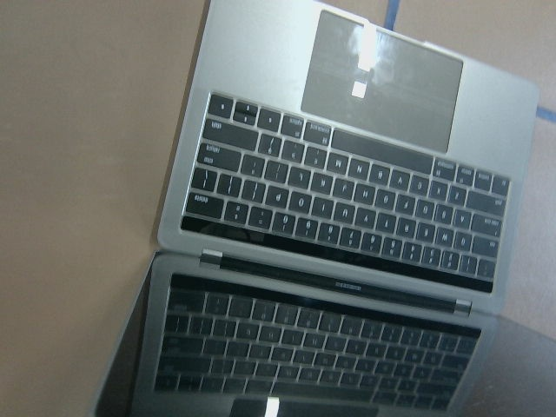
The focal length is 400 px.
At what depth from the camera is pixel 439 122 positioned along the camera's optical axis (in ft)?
1.15

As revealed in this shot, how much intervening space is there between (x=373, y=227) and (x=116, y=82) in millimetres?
225

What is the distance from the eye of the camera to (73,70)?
0.939ft

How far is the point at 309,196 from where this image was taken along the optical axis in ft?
1.05

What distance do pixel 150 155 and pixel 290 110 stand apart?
0.11m

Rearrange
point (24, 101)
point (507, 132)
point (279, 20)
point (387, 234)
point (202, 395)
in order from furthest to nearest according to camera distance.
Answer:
point (507, 132) → point (387, 234) → point (279, 20) → point (24, 101) → point (202, 395)

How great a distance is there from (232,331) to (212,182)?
0.14m

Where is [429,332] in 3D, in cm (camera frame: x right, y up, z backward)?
(10.3, -8.2, -27.4)

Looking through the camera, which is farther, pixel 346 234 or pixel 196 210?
pixel 346 234

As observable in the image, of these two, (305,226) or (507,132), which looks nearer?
(305,226)

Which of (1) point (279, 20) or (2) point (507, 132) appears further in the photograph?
(2) point (507, 132)

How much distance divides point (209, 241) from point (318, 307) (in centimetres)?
9.2

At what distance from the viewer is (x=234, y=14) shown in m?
0.31

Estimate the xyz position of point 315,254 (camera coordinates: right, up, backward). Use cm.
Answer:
(2.9, -3.4, -31.9)

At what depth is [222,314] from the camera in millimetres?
205

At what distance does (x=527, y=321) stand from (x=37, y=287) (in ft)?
1.37

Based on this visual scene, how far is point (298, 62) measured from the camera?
1.045ft

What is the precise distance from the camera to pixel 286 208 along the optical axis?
314mm

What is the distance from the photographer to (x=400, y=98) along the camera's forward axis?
1.115 feet

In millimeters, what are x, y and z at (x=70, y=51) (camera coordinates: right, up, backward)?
(-147, 113, -286)

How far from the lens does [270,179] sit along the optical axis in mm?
311

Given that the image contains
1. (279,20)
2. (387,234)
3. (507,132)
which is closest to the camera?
(279,20)

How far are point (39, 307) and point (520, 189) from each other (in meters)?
0.41
